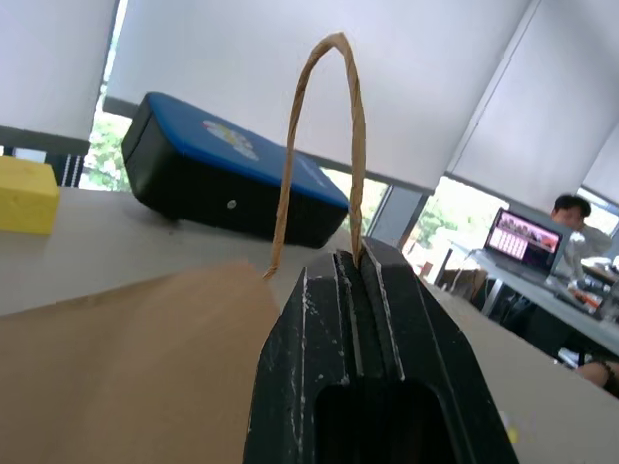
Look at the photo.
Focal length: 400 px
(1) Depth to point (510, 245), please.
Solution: 156.3 centimeters
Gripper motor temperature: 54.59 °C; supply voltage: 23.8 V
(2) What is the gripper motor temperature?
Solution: 54.59 °C
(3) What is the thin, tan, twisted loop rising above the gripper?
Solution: It looks like a twisted paper handle, like the kind found on a paper bag.
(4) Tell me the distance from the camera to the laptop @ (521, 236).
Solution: 154.9 centimeters
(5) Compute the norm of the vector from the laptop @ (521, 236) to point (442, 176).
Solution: 38.8 centimeters
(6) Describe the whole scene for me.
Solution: A dark gripper is in the foreground, at a tan twisted handle above a pale tabletop with brown material on it. A black and blue case and a yellow object sit farther back, in front of windows with white blinds mostly lowered. On the right, a person is near a desk with an open computer.
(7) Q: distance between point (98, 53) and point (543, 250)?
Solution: 158.4 centimeters
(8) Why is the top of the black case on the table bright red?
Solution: The top of the case is actually blue, not red.
